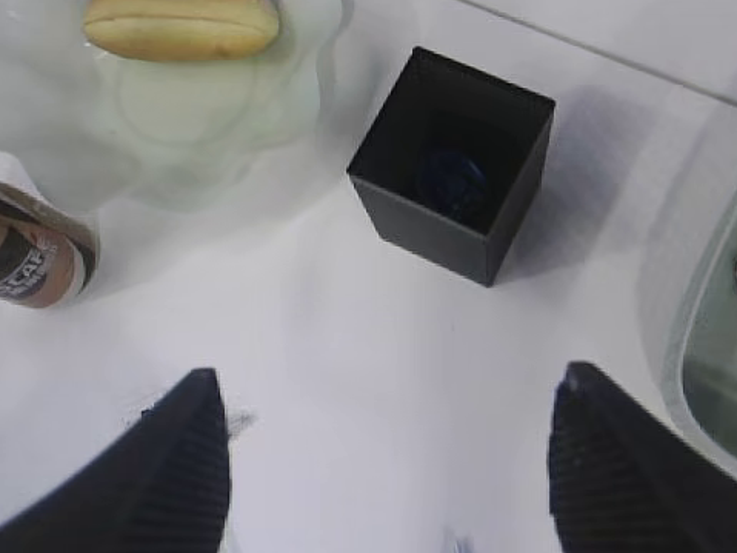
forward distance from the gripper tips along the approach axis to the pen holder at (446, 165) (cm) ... 30.0
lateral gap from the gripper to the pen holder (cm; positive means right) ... 4.1
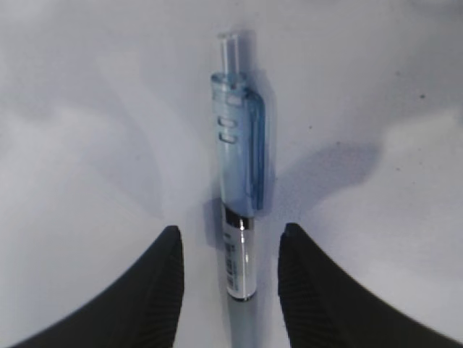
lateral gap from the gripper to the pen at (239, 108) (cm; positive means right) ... 0.3
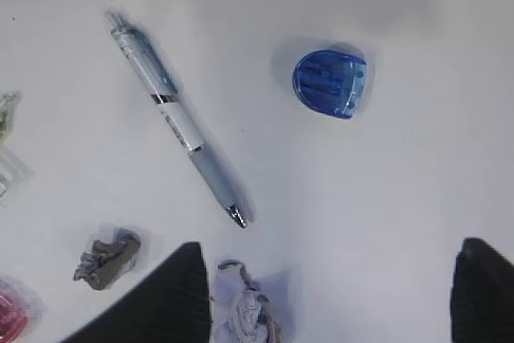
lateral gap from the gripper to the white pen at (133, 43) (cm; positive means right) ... -10.8
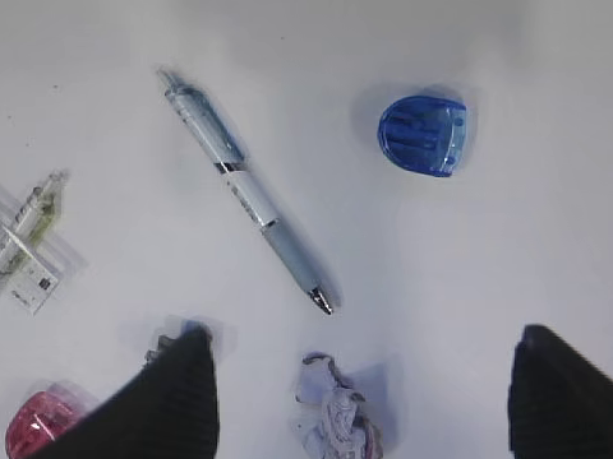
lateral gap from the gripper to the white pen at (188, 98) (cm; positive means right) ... -8.1
